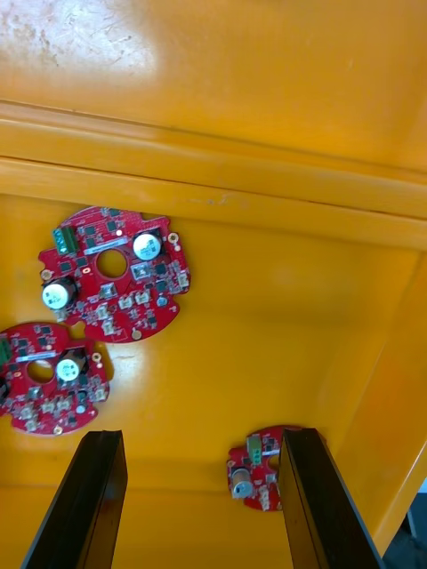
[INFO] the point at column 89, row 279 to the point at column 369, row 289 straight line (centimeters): 19.6
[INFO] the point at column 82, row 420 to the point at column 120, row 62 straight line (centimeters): 24.2
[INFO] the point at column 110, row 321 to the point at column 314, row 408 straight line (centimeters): 18.5
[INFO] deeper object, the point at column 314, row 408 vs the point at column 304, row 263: point at column 314, row 408
